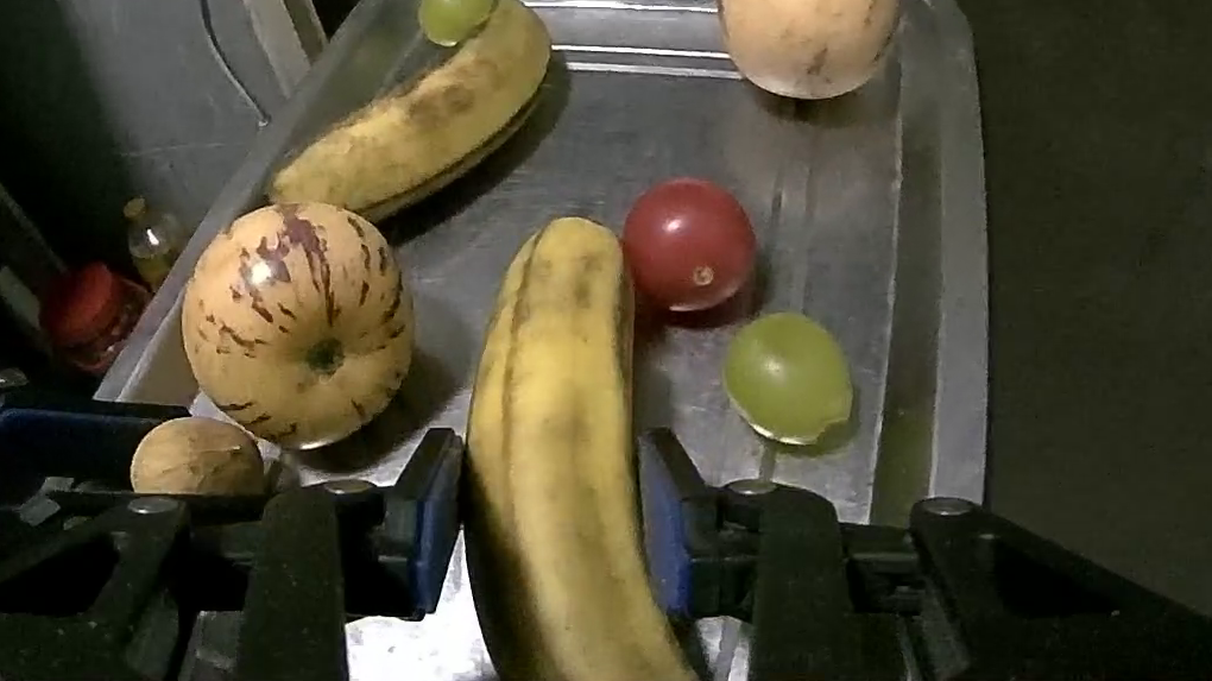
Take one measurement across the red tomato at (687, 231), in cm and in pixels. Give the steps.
True size ≈ 3.1 cm
Opposite edges: (673, 178), (708, 311)
Size in the image = √((708 - 673)² + (311 - 178)²) = 138 px
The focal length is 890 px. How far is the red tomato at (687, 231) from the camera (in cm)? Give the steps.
Depth = focal length × true size / size in the image = 890 × 3.1 / 138 = 20.0 cm
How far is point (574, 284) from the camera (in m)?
0.163
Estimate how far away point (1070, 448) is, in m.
0.170
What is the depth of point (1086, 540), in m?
0.155
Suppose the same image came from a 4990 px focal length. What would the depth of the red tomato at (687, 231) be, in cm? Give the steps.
Depth = focal length × true size / size in the image = 4990 × 3.1 / 138 = 112.1 cm
